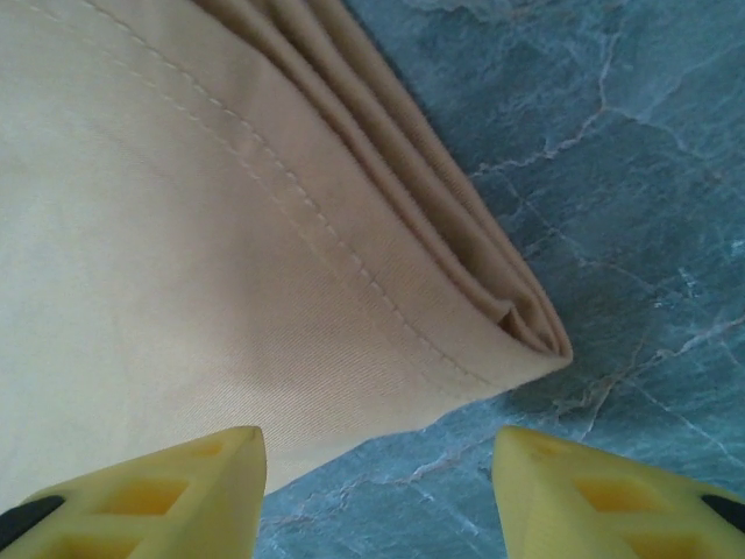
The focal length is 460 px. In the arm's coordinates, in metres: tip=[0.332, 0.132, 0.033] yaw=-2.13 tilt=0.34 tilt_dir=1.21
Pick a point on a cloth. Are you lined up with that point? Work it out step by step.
Cloth: pixel (247, 238)
Where the gripper would land: (389, 421)
Gap right in the picture ~ -0.032 m
Gap up in the picture ~ 0.038 m
Picture right, in the arm's axes = (cos(yaw), sin(yaw)) = (cos(-2.13), sin(-2.13)) = (-0.531, -0.848)
Picture up, in the arm's axes = (-sin(yaw), cos(yaw)) = (0.848, -0.531)
Move = gap right * picture right + gap up * picture up = -0.032 * (-0.531, -0.848) + 0.038 * (0.848, -0.531) = (0.049, 0.007) m
Goal = tip + move = (0.332, 0.132) + (0.049, 0.007) = (0.381, 0.139) m
Distance to move = sqrt(0.049**2 + 0.007**2) = 0.049 m
Lined up (within 0.02 m)? 0.049 >= 0.02, so no
